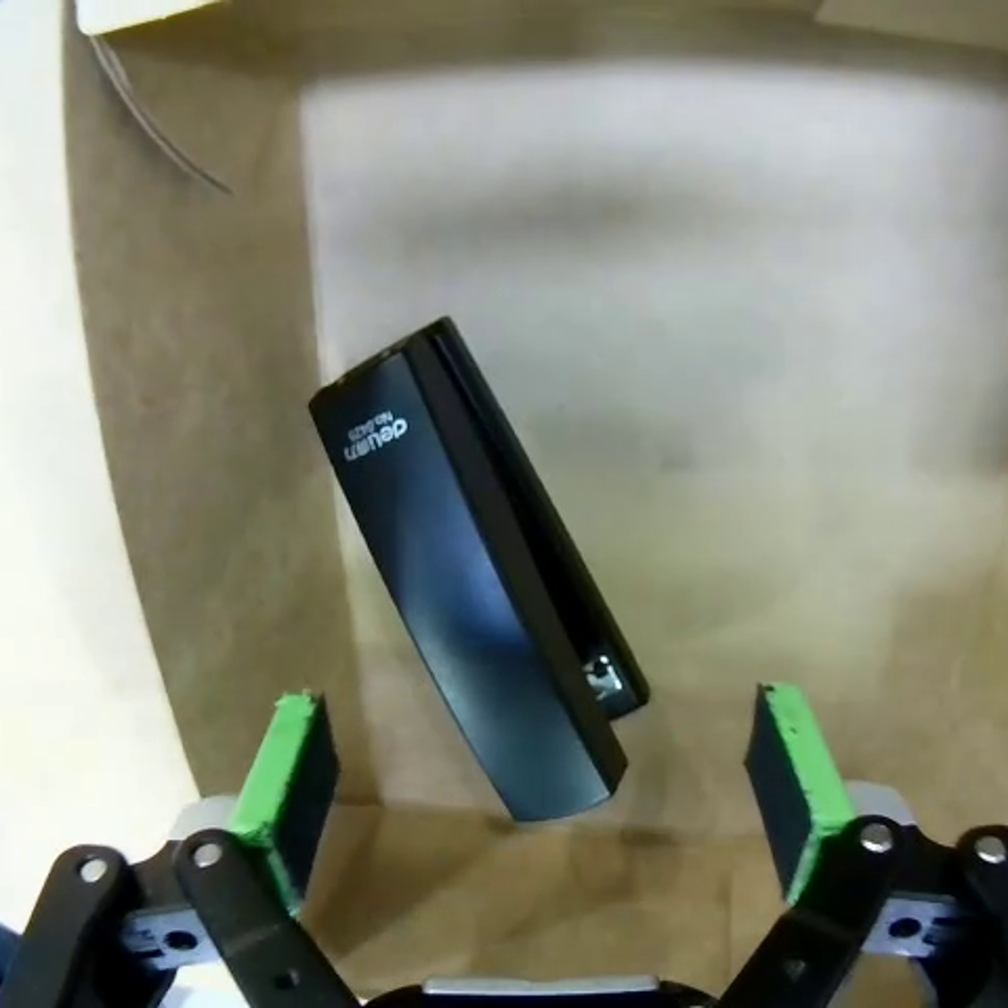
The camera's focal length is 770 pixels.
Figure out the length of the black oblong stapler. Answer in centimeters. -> 11.5
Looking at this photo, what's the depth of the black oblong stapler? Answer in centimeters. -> 16.6
